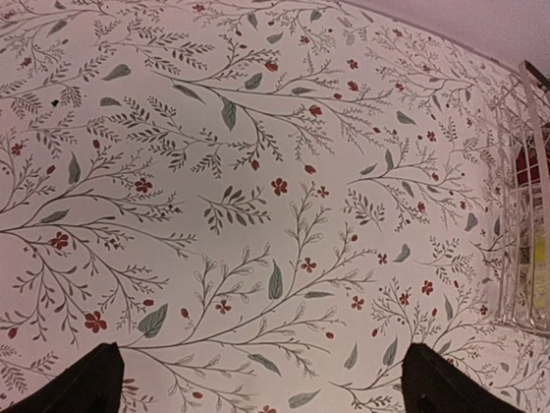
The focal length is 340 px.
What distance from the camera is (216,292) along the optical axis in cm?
27.4

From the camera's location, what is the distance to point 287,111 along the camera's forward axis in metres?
0.35

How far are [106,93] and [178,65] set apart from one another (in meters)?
0.08

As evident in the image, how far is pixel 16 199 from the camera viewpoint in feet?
0.79

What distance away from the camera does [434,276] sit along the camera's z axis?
0.34 meters

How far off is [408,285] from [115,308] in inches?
11.19

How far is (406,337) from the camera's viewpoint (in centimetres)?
31.2

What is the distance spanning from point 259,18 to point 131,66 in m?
0.18

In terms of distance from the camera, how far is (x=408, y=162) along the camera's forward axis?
380 mm

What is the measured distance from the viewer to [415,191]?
1.218ft

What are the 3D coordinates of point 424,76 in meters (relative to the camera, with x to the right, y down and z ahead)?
(0.230, -0.195, 0.449)

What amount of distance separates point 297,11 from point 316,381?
0.45 meters

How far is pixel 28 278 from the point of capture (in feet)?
0.74

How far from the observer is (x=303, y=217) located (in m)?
0.32

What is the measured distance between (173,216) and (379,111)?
0.904 ft

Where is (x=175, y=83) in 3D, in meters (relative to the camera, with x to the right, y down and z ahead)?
(-0.104, -0.129, 0.323)

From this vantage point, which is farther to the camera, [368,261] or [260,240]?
[368,261]

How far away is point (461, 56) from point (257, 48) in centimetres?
40.1

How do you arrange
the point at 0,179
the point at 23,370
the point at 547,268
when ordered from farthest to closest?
1. the point at 547,268
2. the point at 0,179
3. the point at 23,370

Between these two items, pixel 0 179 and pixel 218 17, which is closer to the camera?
pixel 0 179

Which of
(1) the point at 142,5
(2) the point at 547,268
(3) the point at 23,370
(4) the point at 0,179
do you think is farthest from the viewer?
(1) the point at 142,5

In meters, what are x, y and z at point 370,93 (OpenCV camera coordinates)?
(0.123, -0.142, 0.398)
